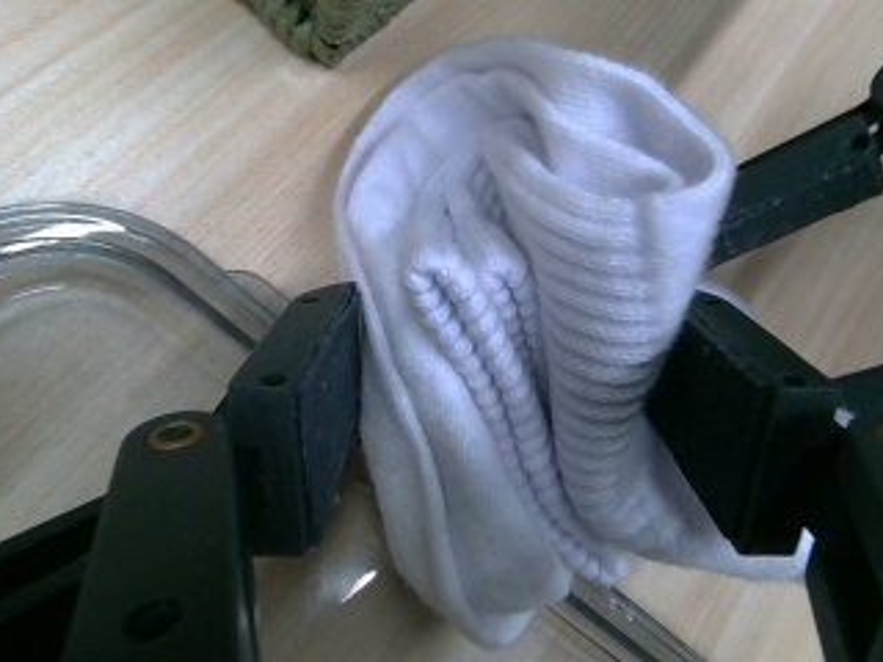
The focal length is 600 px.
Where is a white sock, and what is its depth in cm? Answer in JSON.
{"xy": [533, 186], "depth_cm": 8.3}
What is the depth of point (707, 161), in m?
0.09
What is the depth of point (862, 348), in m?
0.17
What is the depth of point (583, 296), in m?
0.08
